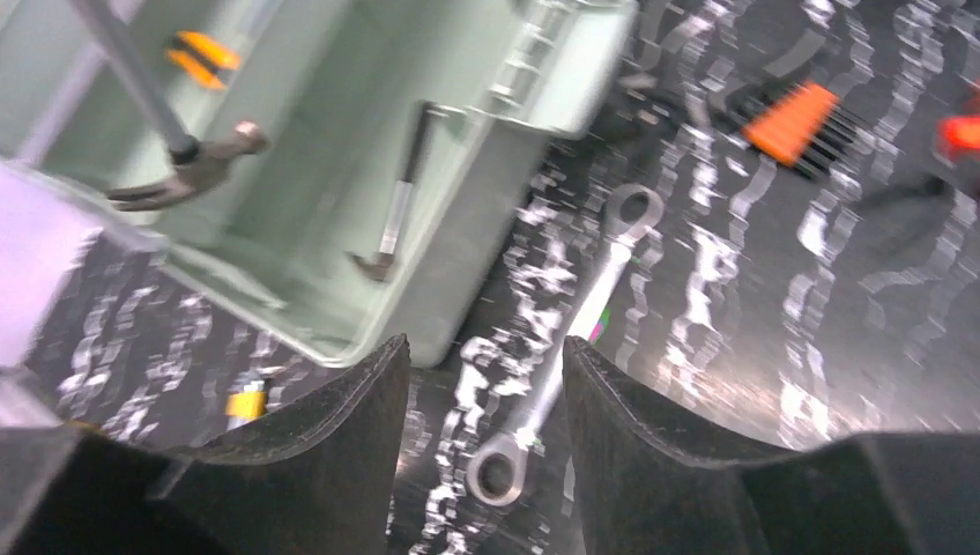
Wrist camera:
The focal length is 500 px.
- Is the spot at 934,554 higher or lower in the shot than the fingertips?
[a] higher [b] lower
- b
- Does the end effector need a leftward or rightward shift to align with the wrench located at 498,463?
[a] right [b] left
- a
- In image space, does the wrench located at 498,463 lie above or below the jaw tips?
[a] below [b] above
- a
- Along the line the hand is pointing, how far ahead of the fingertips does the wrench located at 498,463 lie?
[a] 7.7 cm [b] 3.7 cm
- b
